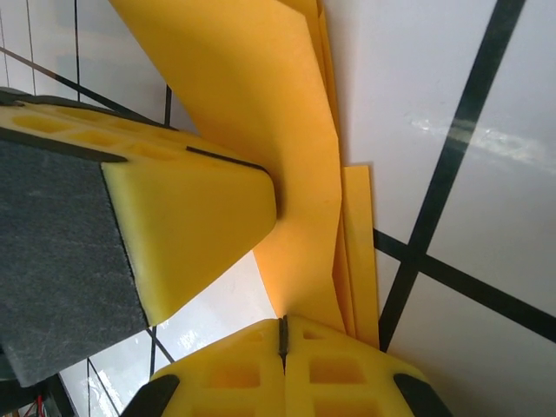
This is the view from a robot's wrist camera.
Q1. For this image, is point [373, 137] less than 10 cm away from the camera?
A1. yes

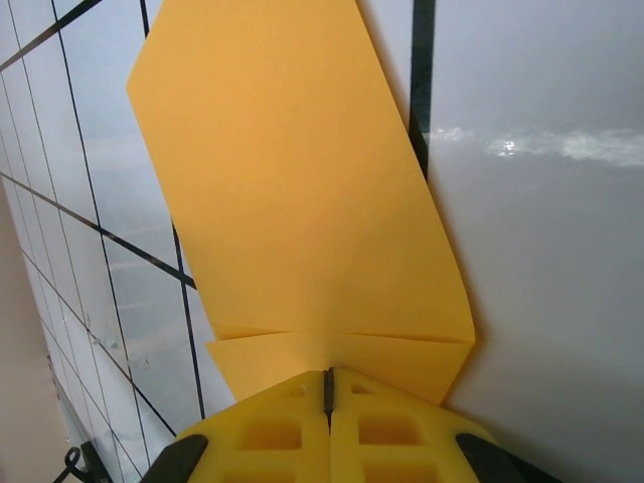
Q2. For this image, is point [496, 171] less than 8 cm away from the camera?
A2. yes

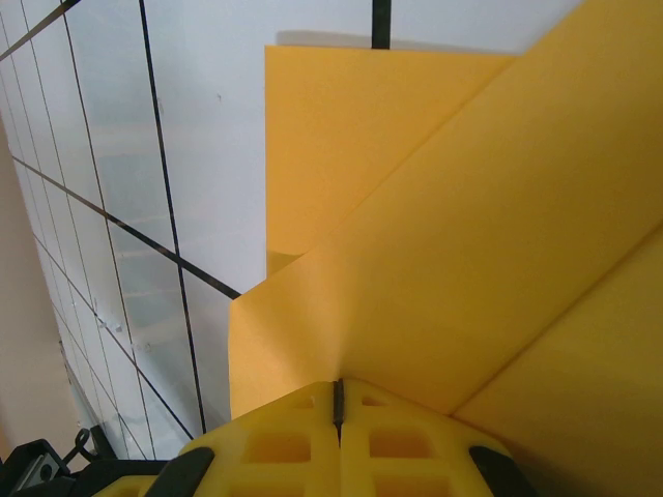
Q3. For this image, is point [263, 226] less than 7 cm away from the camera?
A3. no

